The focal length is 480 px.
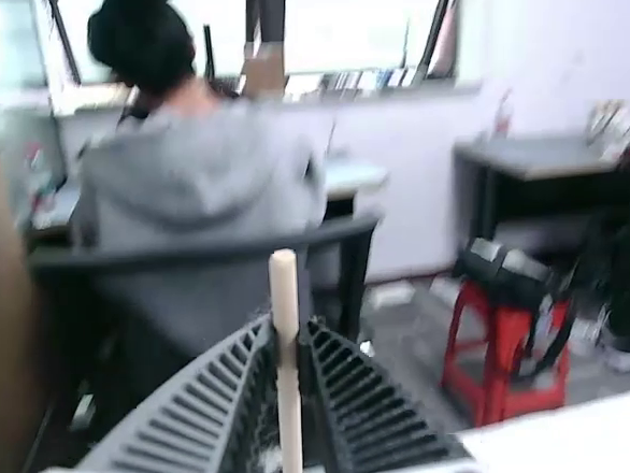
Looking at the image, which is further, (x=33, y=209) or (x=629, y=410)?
(x=33, y=209)

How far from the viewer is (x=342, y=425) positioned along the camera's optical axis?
3.67 inches

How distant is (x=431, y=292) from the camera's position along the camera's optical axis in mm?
2491

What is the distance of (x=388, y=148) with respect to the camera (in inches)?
89.93

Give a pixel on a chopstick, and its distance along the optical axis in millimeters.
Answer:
(285,302), 126 millimeters

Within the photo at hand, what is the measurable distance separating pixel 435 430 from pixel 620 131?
7.728 ft

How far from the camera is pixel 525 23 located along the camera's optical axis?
225.4cm

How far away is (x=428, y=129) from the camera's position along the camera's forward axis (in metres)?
2.305

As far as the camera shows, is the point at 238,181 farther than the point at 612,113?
No

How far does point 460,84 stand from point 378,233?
0.794 metres

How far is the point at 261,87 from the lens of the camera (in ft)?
6.537

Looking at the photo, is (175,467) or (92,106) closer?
(175,467)

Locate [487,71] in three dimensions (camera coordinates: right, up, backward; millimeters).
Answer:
(806, 771, -2289)

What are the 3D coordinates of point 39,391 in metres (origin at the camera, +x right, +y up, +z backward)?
(-0.738, -0.416, -1.296)

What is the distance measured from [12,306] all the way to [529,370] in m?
1.559

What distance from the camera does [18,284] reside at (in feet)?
4.075

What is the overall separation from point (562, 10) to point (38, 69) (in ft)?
7.508

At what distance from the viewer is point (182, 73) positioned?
0.910m
